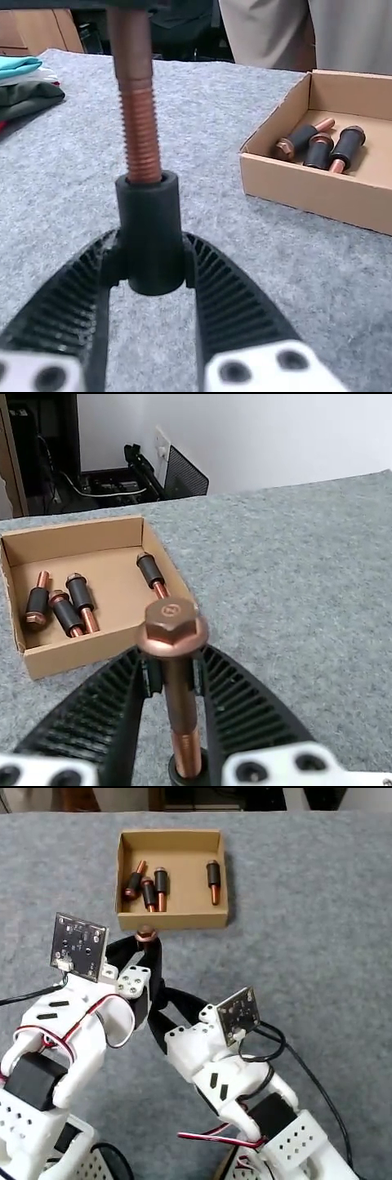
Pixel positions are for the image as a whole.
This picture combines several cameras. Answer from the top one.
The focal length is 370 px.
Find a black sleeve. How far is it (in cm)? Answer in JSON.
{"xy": [149, 232], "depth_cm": 11.5}
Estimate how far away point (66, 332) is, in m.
0.087
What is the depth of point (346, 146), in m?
0.294
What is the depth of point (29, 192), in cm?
35.4
